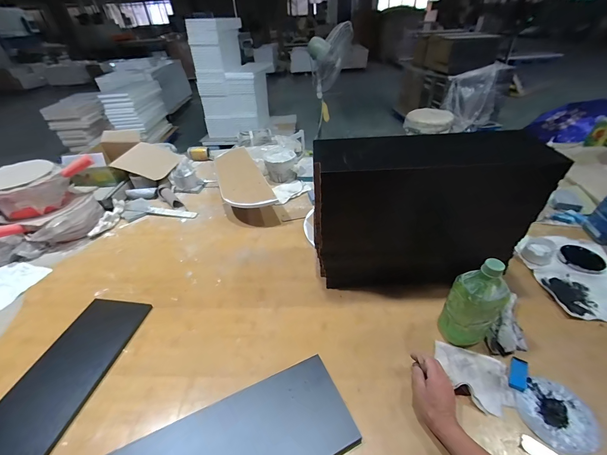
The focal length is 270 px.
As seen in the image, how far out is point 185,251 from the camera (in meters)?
0.846

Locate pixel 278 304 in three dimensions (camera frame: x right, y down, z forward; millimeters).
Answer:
(-62, 188, 663)

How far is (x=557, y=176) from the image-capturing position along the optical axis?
20.25 inches

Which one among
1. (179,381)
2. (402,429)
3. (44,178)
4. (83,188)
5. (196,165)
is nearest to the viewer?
(402,429)

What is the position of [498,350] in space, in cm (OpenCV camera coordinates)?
(39.6, 24.9, 55.2)

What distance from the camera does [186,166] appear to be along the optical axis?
112.4 centimetres

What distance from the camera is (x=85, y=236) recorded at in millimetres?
899

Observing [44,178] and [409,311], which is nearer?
[409,311]

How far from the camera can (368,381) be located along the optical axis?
52.9 cm

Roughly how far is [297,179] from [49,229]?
83.4cm

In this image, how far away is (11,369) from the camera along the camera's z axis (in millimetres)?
566

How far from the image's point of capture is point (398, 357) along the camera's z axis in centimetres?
55.9

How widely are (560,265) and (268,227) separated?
0.824 metres

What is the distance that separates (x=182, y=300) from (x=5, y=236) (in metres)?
0.646

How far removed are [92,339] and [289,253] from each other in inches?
19.98

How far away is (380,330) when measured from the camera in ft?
1.978

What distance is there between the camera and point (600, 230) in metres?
0.789

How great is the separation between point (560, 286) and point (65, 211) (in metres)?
1.439

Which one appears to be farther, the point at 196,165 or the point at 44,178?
the point at 196,165

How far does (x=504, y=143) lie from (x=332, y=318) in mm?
507

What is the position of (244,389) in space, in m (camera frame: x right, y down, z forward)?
(-0.114, 0.313, 0.526)

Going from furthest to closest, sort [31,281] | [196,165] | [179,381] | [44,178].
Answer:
[196,165] → [44,178] → [31,281] → [179,381]

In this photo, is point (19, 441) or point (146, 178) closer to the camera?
point (19, 441)
